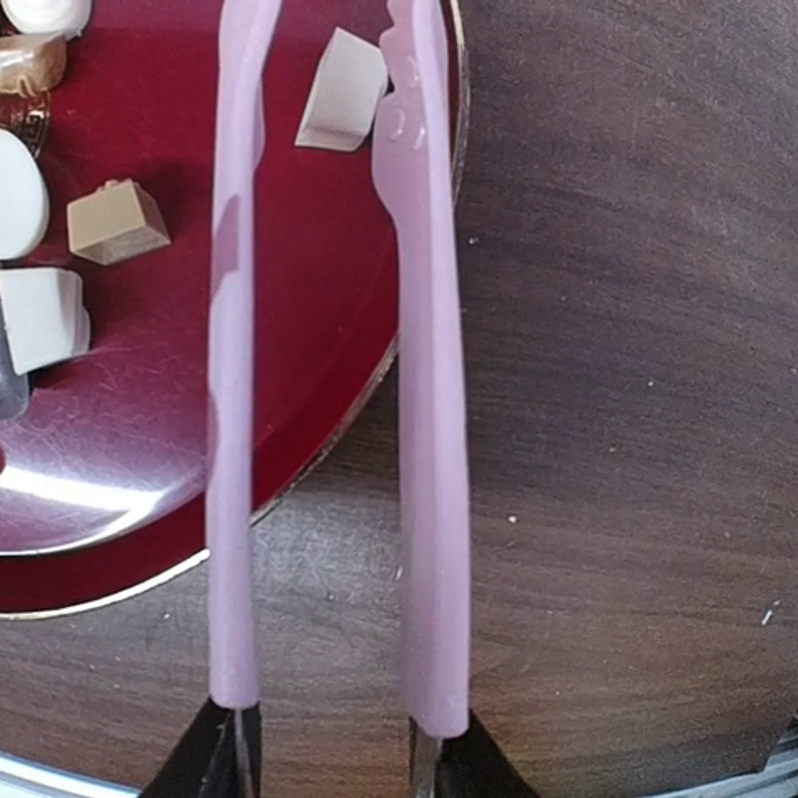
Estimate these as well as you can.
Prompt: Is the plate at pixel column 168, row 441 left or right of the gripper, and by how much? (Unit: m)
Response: left: 0.047 m

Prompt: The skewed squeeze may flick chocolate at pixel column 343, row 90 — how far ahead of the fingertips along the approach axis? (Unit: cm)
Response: ~7.5 cm

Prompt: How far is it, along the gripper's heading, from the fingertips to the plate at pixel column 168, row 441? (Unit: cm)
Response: ~7.6 cm

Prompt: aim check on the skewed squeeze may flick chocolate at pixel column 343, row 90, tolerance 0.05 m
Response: no

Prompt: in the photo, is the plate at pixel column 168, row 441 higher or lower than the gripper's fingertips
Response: higher

